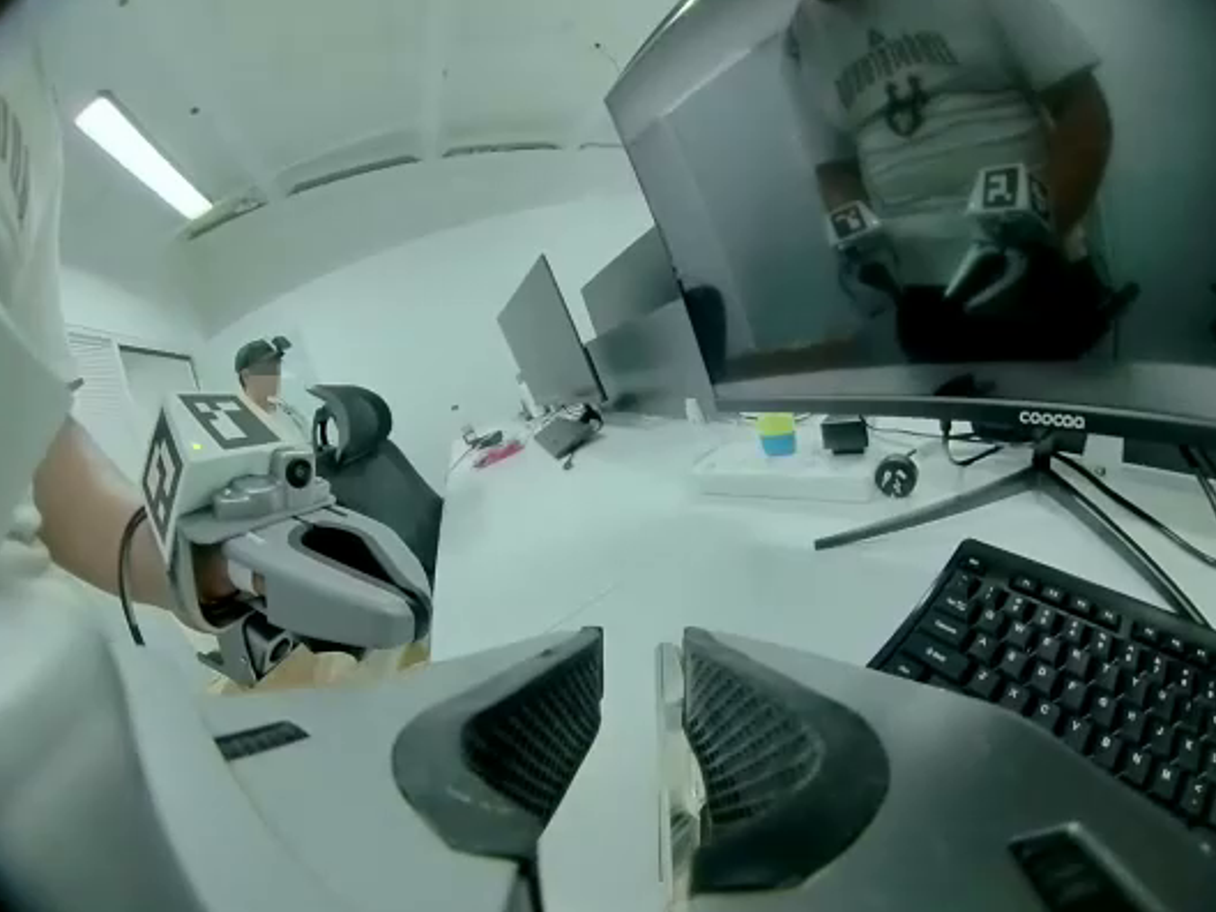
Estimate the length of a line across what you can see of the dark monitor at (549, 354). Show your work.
Physical span: about 35.8 cm
Endpoints: (520, 286), (570, 402)
Span in pixels = sqrt((570 - 520)^2 + (402 - 286)^2) = 126 px
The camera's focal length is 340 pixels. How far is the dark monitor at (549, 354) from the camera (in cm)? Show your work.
Depth = focal length * physical span / span in pixels = 340 * 35.8 / 126 = 96.6 cm
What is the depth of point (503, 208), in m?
2.76
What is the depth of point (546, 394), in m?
1.15
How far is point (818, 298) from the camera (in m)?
0.23
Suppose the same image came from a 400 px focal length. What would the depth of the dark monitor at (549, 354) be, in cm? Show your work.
Depth = focal length * physical span / span in pixels = 400 * 35.8 / 126 = 113.7 cm
